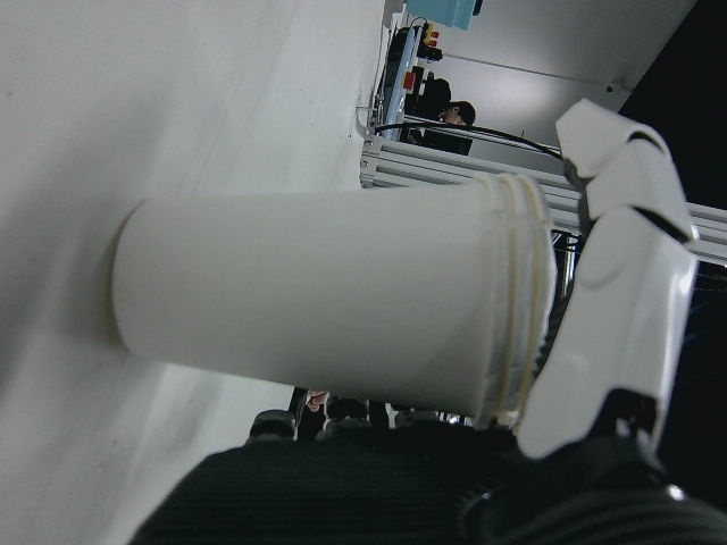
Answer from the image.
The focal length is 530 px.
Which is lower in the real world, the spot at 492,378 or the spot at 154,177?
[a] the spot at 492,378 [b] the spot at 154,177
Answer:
b
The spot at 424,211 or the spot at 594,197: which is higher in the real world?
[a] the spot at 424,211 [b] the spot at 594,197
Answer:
b
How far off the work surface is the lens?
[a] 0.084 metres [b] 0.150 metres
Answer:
a
